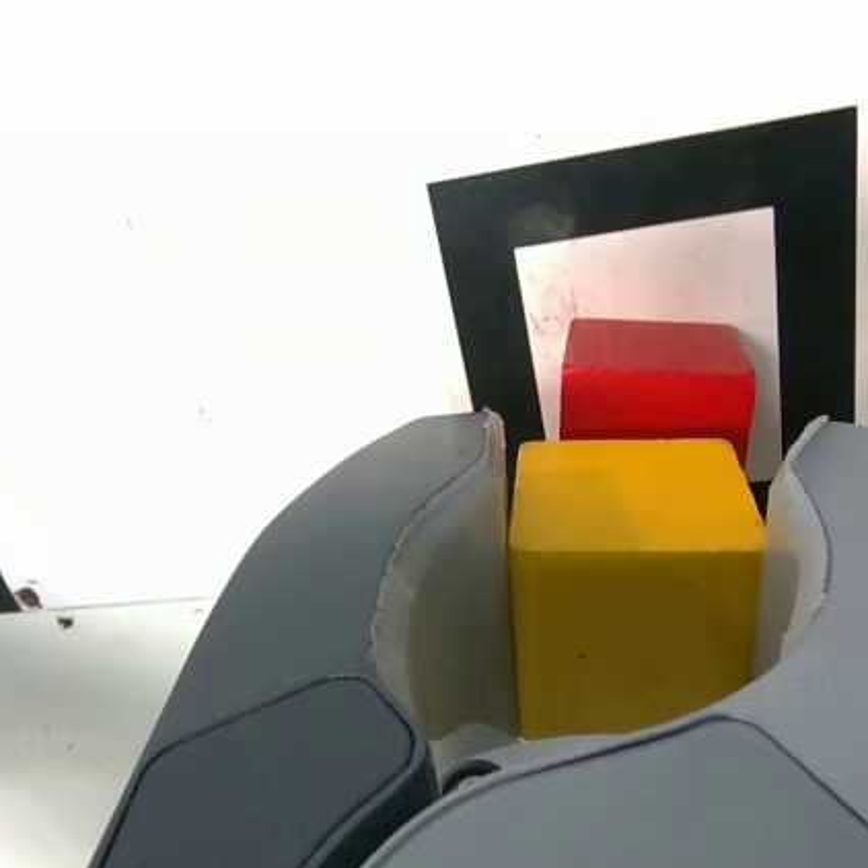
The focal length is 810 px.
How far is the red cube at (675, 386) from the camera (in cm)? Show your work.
Real span ≈ 3.9 cm
Edges: (564, 370), (753, 398)
Span in pixels = sqrt((753 - 564)^2 + (398 - 370)^2) = 191 px
Distance from the camera = focal length * real span / span in pixels = 810 * 3.9 / 191 = 16.5 cm
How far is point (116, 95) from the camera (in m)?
0.191
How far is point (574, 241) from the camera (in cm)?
19.4
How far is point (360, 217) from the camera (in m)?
0.197
